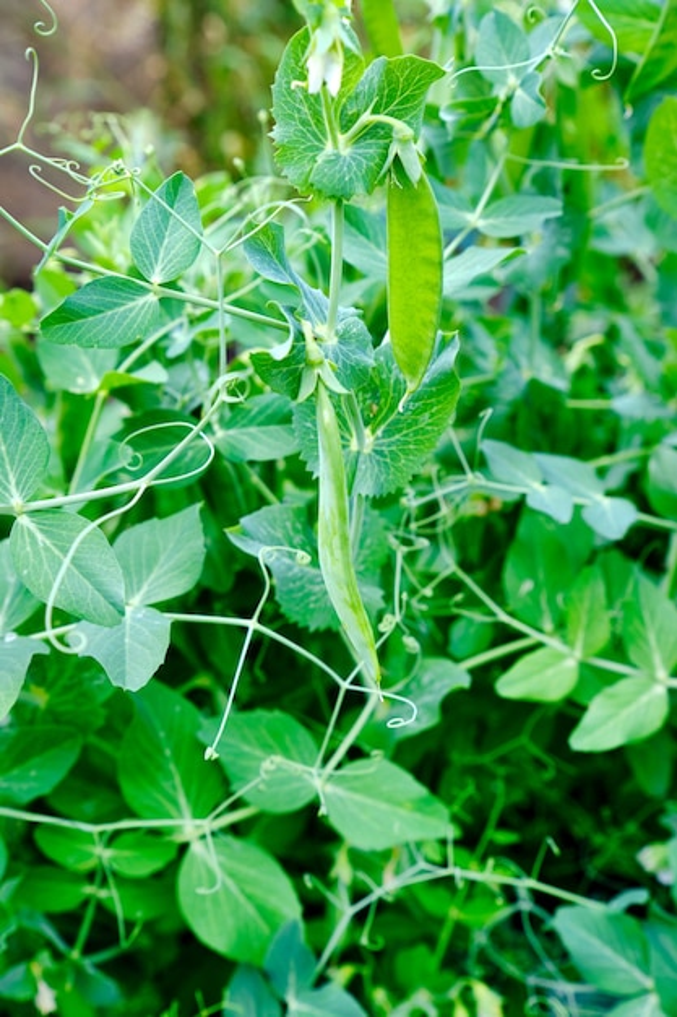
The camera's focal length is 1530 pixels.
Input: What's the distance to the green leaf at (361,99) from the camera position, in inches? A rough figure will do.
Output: about 15 inches
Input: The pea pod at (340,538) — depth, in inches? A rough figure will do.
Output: about 15 inches
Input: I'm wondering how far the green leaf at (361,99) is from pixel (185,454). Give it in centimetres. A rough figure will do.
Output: about 13 centimetres
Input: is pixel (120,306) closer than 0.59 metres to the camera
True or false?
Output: true
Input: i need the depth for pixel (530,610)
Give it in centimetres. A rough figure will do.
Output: about 53 centimetres
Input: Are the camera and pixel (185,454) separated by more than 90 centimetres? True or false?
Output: false
